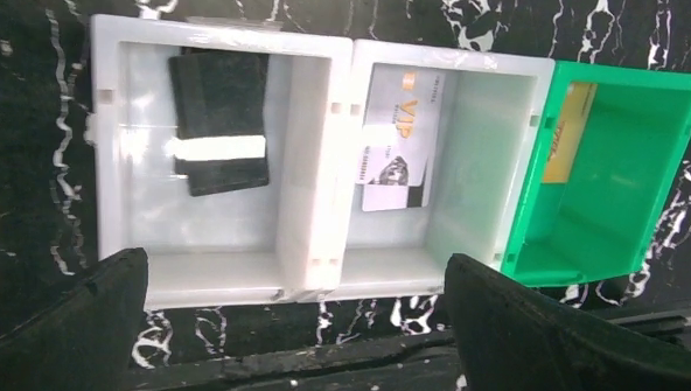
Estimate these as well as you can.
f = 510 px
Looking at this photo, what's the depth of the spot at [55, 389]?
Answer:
8.8 centimetres
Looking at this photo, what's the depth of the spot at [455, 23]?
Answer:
35.0 centimetres
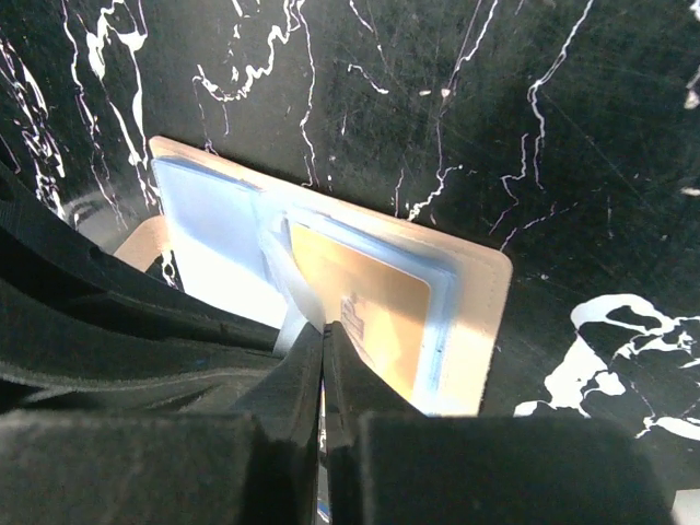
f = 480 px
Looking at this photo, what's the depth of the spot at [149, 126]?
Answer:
20.2 centimetres
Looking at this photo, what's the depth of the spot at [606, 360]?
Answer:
12.7 centimetres
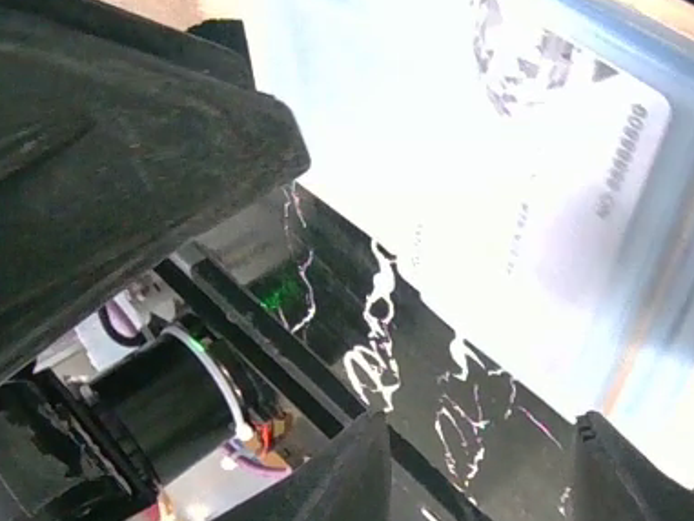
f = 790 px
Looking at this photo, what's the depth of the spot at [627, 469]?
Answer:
10.1 centimetres
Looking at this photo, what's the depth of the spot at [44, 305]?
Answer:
12.9 centimetres
